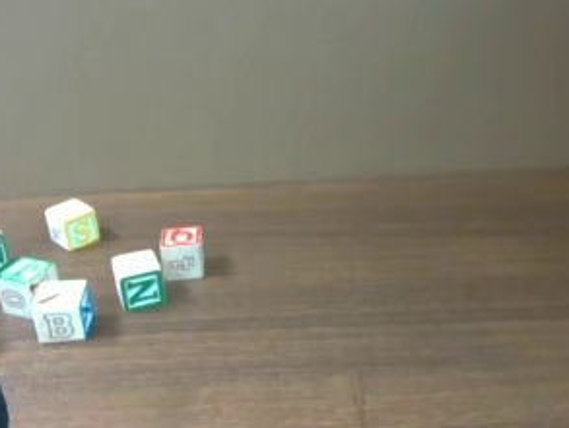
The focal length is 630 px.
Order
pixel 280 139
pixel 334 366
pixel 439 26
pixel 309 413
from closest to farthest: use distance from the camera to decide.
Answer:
pixel 309 413 → pixel 334 366 → pixel 439 26 → pixel 280 139

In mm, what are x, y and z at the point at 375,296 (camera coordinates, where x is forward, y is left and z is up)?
(455, -66, -59)

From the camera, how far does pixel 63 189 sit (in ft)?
2.068

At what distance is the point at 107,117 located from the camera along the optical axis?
59.9 cm

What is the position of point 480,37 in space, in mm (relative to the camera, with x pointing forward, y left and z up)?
(582, -186, 166)

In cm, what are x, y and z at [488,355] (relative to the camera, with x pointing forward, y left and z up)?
(39.3, -12.8, -8.8)

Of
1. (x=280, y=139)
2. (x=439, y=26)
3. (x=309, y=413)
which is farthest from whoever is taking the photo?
(x=280, y=139)

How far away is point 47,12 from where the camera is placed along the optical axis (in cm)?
55.2

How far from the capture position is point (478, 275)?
0.473 metres

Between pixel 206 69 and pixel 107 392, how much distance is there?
31.6 centimetres

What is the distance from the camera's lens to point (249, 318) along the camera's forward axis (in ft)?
1.436

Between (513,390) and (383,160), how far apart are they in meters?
0.314

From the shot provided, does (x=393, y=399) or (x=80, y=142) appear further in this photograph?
(x=80, y=142)

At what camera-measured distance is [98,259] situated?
0.518 metres

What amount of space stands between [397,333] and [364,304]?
0.039 m

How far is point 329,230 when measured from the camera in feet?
1.790

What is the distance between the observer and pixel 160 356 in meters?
0.406

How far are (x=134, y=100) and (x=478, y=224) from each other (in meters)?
0.333

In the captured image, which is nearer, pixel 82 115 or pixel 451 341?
pixel 451 341

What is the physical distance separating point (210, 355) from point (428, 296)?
0.526 feet

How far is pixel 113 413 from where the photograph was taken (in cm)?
36.2

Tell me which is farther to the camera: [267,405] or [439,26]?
[439,26]

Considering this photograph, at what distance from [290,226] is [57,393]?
0.801 ft
